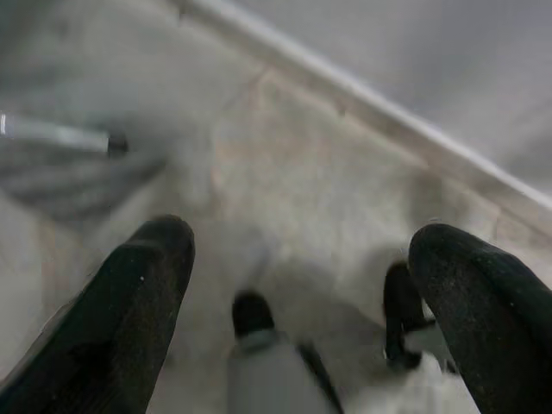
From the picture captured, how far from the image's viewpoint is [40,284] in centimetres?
65.7

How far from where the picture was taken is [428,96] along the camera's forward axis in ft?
1.831

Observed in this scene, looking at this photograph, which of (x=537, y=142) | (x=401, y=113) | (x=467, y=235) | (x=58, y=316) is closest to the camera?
(x=58, y=316)

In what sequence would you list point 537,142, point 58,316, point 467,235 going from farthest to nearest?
1. point 537,142
2. point 467,235
3. point 58,316

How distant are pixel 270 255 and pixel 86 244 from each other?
0.354m

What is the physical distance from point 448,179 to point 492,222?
0.123m

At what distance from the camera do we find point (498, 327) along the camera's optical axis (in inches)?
2.60

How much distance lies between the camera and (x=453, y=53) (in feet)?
1.509

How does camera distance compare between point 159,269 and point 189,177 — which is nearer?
point 159,269

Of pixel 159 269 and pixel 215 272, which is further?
pixel 215 272

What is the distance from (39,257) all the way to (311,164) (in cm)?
55.6

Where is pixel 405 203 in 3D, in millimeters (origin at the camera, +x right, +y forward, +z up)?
(255, 704, 5)

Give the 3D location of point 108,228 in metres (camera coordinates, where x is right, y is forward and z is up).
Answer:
(-0.332, 0.681, -0.044)

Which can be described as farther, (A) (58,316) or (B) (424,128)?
(B) (424,128)

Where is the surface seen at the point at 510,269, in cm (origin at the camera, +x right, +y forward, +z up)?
(4.7, 7.0, -1.3)

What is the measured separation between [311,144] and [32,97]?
67.0 cm

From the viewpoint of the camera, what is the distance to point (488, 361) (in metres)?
0.069

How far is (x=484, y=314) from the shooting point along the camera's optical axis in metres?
0.070

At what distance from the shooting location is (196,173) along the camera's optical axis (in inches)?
27.76

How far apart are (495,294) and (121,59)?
935 millimetres

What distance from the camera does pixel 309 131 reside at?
0.721 m

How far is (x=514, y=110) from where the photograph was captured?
1.605 ft

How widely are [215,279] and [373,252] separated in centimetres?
31.2
